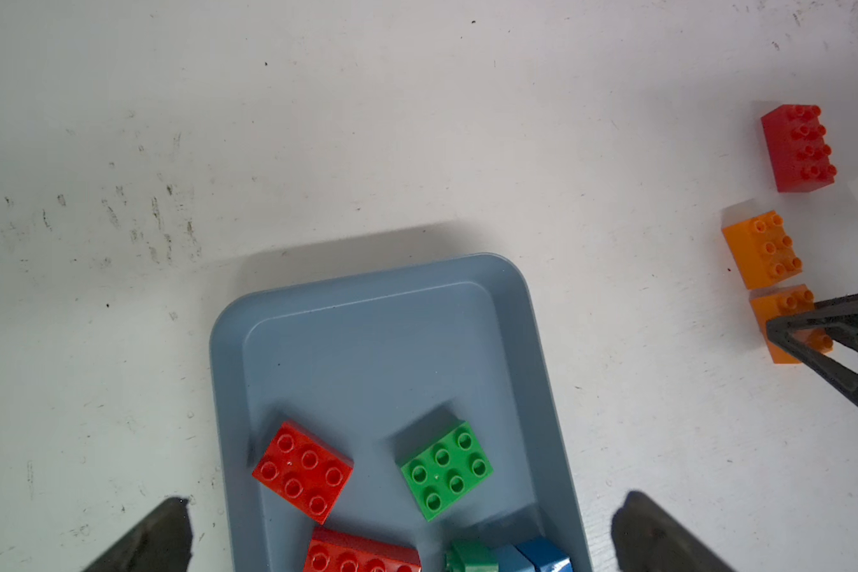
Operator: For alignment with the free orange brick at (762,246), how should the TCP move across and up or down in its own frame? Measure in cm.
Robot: Right 26.1 centimeters; down 3.8 centimeters
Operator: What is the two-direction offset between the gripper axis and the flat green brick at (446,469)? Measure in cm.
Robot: Right 2.3 centimeters; down 12.1 centimeters
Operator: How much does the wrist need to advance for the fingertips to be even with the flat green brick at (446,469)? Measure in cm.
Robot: 11.3 centimeters
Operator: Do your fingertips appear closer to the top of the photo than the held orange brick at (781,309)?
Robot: No
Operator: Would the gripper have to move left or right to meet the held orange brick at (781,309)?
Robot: Right
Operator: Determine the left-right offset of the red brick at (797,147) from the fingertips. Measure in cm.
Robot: Right 31.3 centimeters
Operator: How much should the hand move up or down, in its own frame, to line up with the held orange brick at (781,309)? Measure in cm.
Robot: Down 7.8 centimeters
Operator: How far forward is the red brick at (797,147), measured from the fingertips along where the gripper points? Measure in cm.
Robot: 28.4 centimeters
